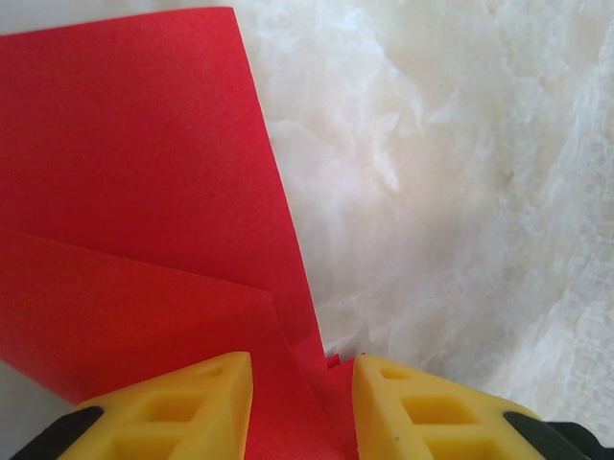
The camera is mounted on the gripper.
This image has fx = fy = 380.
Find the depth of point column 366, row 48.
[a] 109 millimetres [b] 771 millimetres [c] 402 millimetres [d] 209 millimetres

a

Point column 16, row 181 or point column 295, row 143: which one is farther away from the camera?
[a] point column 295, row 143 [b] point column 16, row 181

a

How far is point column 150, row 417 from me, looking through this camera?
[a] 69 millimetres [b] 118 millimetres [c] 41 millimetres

a

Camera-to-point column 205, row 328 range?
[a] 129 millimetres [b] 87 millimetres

b

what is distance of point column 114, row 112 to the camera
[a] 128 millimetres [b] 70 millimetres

b

